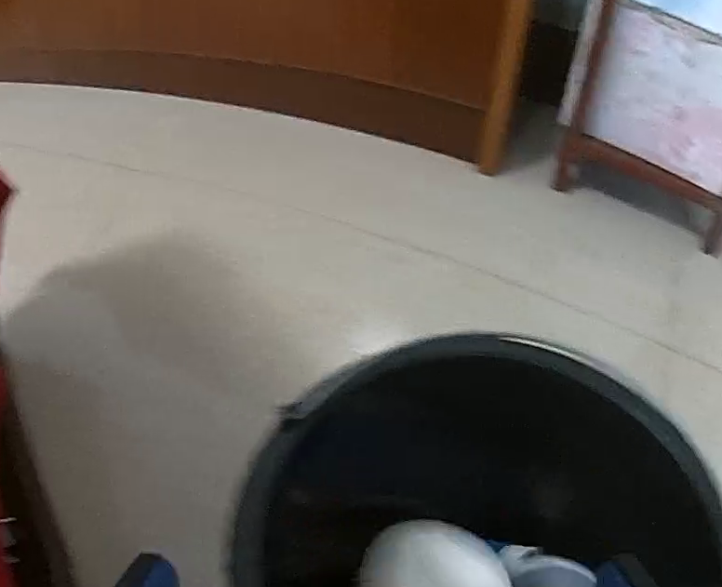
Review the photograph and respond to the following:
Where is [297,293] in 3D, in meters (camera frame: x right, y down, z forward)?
(-0.078, -0.001, 0.695)

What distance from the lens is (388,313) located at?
0.676 m

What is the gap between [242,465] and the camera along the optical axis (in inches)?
20.21

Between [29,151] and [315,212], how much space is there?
666mm

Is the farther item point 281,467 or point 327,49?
point 327,49

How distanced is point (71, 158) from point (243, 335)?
617 millimetres

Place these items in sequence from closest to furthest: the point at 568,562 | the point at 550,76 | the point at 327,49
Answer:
the point at 568,562 → the point at 327,49 → the point at 550,76

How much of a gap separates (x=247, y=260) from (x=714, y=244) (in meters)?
0.741

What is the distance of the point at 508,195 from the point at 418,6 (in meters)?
0.341

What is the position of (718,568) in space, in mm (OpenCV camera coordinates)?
(177, 126, 214)

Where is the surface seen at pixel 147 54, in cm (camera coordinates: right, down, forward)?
(-45.4, -53.6, 110.0)

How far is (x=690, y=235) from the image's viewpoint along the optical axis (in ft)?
2.880

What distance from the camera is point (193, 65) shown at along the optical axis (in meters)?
1.072

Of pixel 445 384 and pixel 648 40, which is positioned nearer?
pixel 445 384

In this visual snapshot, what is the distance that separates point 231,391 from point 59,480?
0.205m

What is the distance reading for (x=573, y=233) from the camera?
2.735 feet

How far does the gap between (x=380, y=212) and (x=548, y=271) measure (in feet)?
0.839

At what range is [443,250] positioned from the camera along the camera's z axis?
772 mm

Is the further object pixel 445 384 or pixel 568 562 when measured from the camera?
pixel 568 562

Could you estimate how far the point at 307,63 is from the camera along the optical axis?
968 millimetres

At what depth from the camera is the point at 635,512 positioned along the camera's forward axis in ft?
0.955

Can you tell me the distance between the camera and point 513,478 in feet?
1.172

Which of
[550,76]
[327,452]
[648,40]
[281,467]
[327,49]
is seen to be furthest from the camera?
[550,76]
